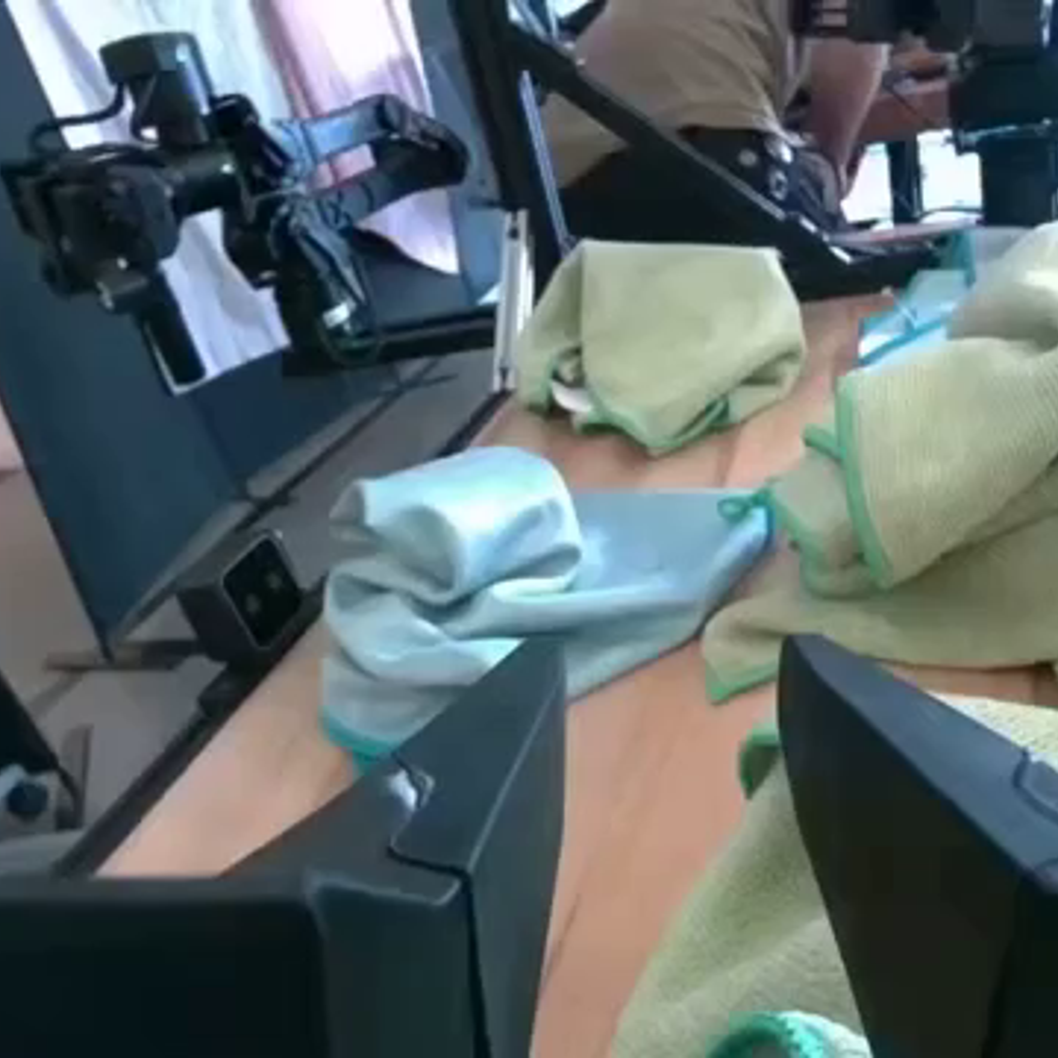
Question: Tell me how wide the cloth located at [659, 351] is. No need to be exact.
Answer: 18 centimeters.

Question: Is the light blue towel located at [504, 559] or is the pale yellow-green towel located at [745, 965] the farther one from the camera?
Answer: The light blue towel.

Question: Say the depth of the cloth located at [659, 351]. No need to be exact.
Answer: 58 centimeters.

